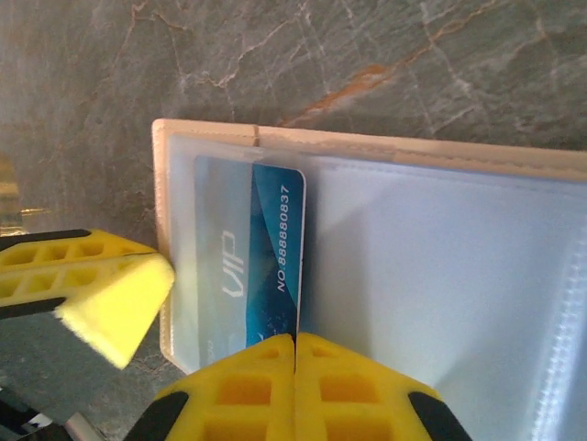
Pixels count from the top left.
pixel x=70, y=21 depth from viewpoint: 21.1 cm
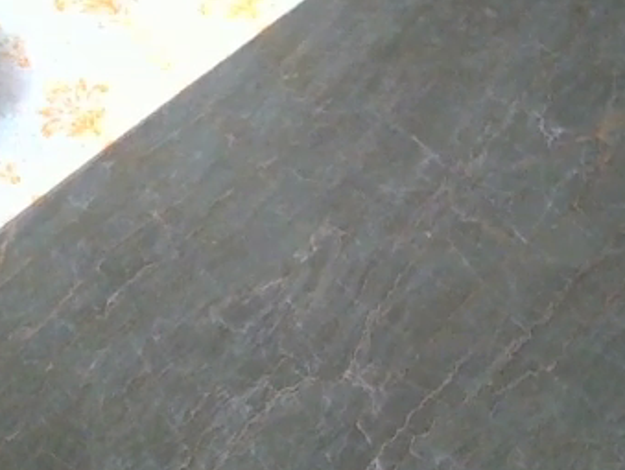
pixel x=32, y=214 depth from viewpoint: 54.3 cm
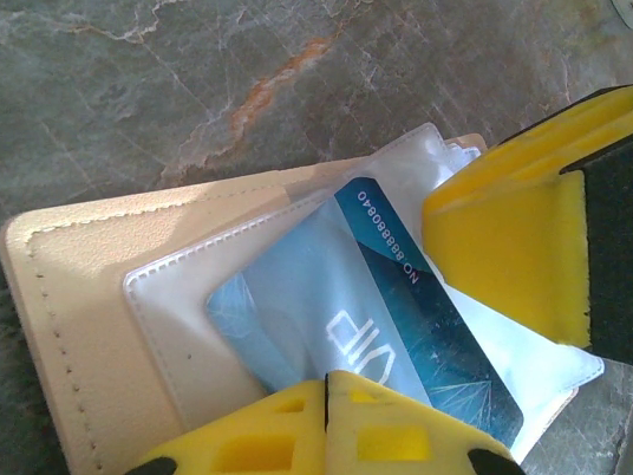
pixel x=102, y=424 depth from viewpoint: 7.9 cm
